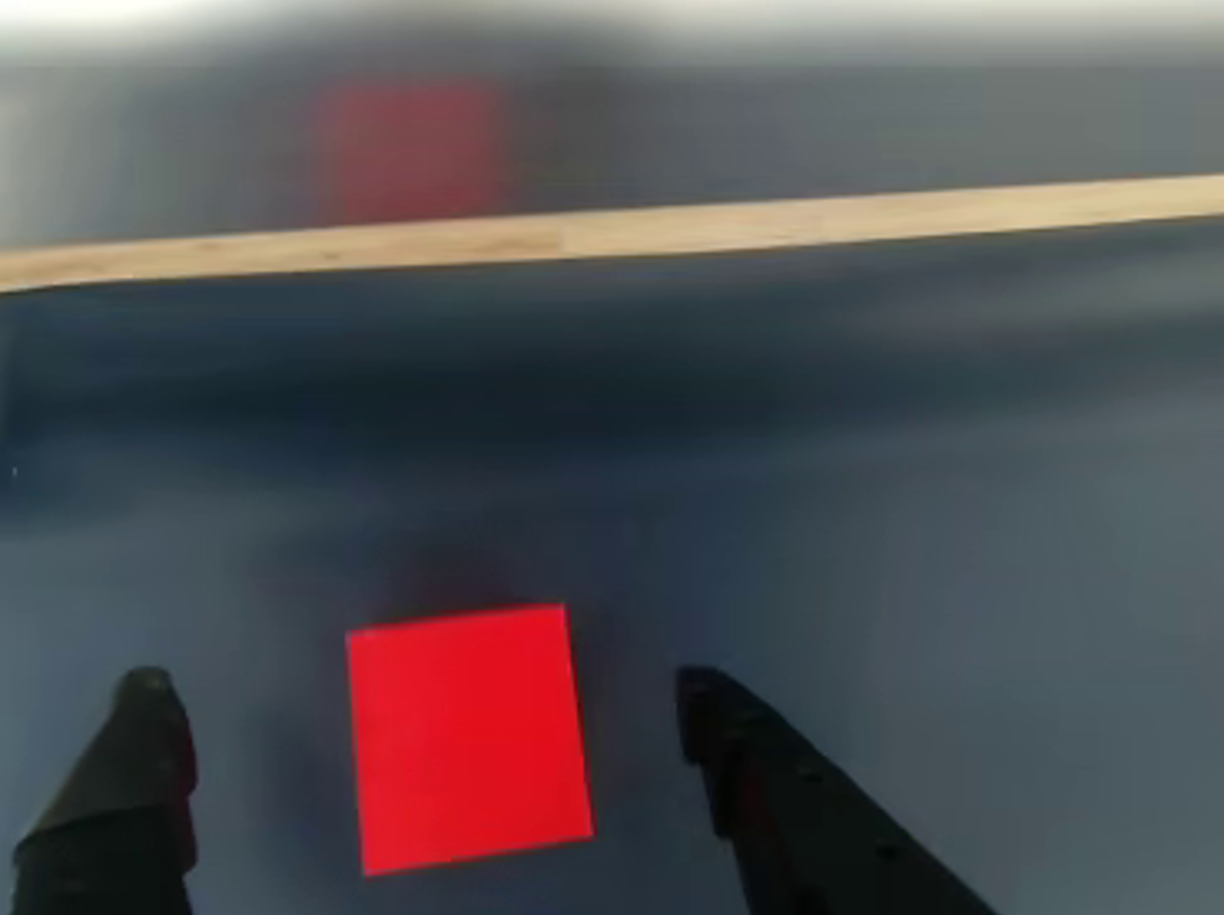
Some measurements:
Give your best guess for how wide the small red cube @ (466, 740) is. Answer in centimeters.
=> 3.0
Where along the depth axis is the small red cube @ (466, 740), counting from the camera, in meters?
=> 0.108
